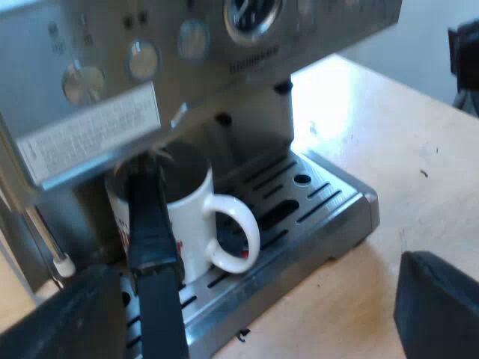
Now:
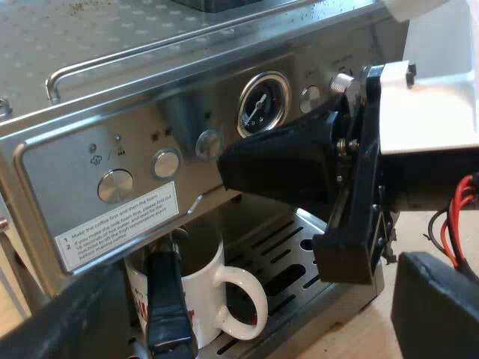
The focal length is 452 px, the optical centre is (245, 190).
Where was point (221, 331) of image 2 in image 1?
[211, 265]
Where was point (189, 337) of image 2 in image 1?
[175, 260]
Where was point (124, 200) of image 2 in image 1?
[96, 103]
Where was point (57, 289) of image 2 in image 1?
[25, 206]
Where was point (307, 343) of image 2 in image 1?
[300, 278]
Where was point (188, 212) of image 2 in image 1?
[172, 125]
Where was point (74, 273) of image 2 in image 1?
[44, 188]
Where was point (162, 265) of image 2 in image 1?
[145, 187]
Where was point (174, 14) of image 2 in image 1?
out of view
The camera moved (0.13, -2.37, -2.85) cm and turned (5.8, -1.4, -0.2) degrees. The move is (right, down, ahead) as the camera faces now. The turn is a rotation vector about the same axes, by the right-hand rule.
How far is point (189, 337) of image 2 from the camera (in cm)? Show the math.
Same point in image 1: (175, 260)
Lens distortion: small
Without the rotation = (175, 260) rotated by (-5.8, 1.4, 0.2) degrees = (185, 307)
Parallax in y = 307 - 337 = -30 px
Pixels from centre = 307 - 190 = 117 px
Depth = (focal length * move down - pixels from centre * move ahead) / parallax = (452 * (-2.37) - 117 * (-2.85)) / (-30) = (-1071.24 - (-333.45)) / (-30) = -737.79 / (-30) = 24.6 cm
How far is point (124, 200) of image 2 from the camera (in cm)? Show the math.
Same point in image 1: (96, 103)
Lens distortion: small
Without the rotation = (96, 103) rotated by (-5.8, 1.4, 0.2) degrees = (110, 150)
Parallax in y = 150 - 200 = -50 px
Pixels from centre = 150 - 190 = -40 px
Depth = (focal length * move down - pixels from centre * move ahead) / parallax = (452 * (-2.37) - (-40) * (-2.85)) / (-50) = (-1071.24 - 114) / (-50) = -1185.24 / (-50) = 23.7 cm
